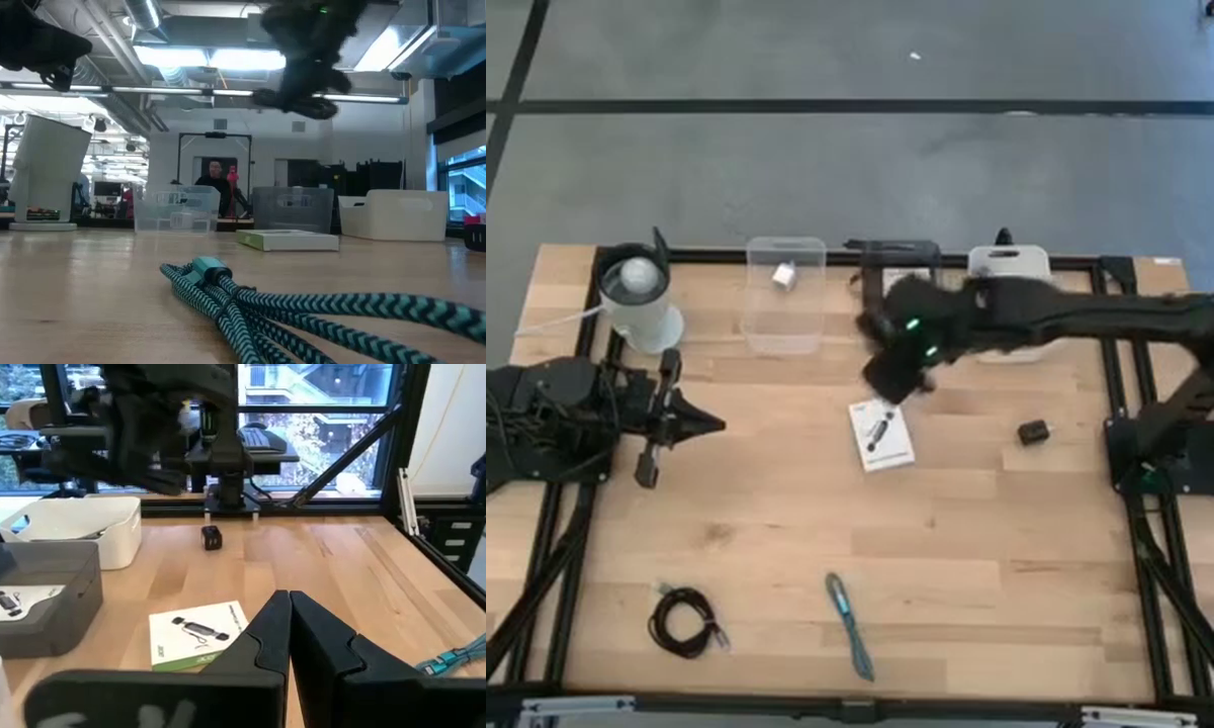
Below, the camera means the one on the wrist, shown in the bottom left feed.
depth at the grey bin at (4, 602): 17 in
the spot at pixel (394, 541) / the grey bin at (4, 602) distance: 26 in
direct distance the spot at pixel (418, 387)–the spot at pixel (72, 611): 28 in
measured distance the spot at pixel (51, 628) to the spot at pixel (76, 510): 13 in
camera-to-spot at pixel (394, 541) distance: 25 in
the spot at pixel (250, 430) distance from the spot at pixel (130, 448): 43 in
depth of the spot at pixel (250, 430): 52 in
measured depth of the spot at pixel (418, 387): 25 in
